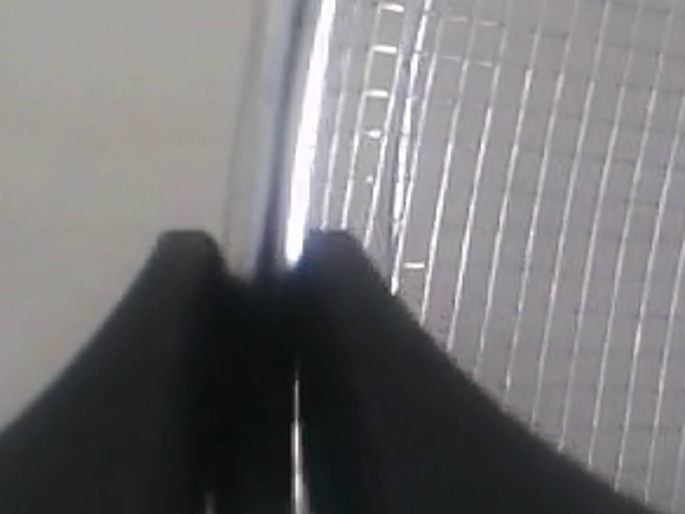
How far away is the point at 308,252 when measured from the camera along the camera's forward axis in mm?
118

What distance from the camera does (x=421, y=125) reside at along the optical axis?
173 mm

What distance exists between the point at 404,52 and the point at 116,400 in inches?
3.79

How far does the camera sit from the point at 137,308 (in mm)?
104

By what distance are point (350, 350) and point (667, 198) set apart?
0.350 ft

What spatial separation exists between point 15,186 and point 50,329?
2.5cm

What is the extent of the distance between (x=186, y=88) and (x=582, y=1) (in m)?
0.066

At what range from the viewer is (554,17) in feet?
0.581

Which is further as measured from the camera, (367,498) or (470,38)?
(470,38)

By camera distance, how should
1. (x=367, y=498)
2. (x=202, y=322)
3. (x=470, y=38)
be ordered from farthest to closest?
1. (x=470, y=38)
2. (x=202, y=322)
3. (x=367, y=498)

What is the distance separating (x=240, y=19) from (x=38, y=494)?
13.1cm

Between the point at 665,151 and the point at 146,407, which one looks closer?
the point at 146,407

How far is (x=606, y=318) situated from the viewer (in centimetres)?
18.9

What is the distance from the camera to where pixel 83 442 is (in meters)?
0.081

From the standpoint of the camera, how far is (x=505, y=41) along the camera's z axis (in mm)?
175

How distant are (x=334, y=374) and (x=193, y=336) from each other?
0.65 inches

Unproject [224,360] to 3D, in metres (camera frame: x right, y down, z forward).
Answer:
(-0.011, 0.009, 0.109)

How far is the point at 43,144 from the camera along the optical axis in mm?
189

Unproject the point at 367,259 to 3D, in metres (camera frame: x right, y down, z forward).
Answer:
(0.002, 0.000, 0.119)

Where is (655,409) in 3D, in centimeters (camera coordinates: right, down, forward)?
(5.0, 2.4, 19.4)

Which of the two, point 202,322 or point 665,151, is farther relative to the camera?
point 665,151

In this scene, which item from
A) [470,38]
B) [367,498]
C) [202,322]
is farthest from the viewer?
[470,38]

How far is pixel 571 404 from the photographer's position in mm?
189
